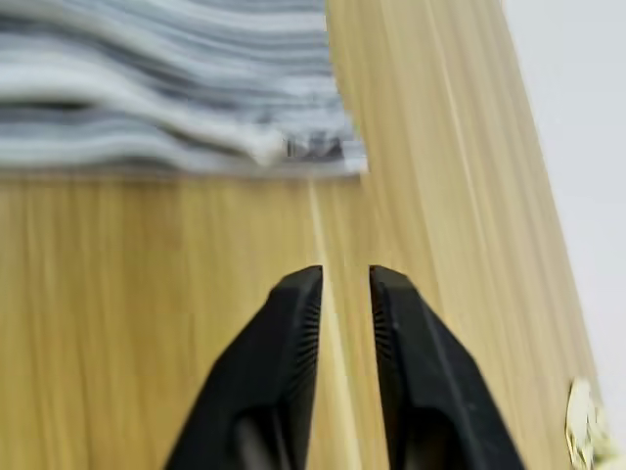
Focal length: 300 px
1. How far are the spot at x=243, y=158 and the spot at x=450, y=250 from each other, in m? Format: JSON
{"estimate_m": 0.216}
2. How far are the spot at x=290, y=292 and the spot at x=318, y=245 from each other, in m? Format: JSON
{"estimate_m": 0.123}
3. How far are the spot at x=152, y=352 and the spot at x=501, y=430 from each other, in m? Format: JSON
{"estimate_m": 0.135}
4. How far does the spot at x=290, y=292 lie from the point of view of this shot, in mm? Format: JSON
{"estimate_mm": 76}
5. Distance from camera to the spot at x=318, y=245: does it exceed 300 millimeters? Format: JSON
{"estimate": false}
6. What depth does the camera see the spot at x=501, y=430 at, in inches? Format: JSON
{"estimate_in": 2.0}
